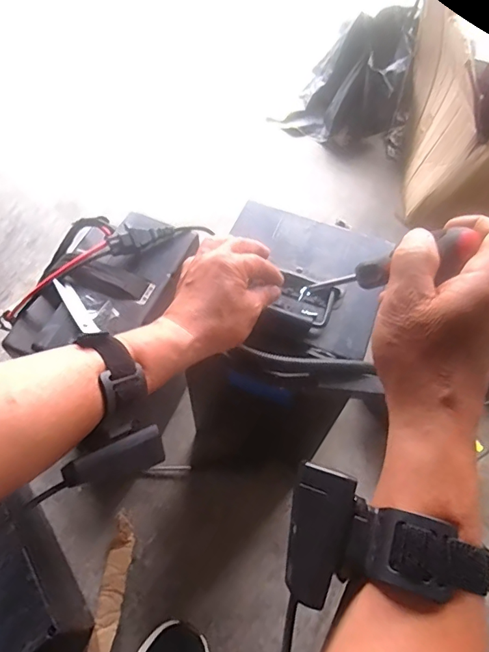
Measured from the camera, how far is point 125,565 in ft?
2.152

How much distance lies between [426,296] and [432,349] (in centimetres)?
3.1

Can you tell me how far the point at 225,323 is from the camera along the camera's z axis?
381mm

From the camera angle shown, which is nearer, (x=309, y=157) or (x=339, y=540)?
(x=339, y=540)

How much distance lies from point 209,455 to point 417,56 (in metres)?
0.909

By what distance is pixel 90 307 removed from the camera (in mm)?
524

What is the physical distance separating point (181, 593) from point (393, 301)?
0.575m

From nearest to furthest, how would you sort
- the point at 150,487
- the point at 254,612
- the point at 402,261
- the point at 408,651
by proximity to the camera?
1. the point at 408,651
2. the point at 402,261
3. the point at 254,612
4. the point at 150,487

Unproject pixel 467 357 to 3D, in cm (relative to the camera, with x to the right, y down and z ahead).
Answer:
(12.2, 1.7, 25.0)

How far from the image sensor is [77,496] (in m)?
0.705

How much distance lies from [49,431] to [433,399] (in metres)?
0.228

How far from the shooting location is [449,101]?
0.870 metres

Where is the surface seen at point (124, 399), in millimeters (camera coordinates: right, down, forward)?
(-84, 52, 323)

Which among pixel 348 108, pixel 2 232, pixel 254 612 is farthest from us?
pixel 348 108

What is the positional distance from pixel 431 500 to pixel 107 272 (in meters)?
0.430

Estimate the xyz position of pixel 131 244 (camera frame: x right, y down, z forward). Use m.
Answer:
(-0.135, -0.097, 0.549)

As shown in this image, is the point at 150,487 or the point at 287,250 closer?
the point at 287,250

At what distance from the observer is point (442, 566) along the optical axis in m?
0.216

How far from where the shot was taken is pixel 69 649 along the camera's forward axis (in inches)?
23.78

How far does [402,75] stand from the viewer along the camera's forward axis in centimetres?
102.2

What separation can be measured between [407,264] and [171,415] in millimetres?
567

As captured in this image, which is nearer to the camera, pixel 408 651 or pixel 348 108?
pixel 408 651

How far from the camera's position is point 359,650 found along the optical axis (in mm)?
219
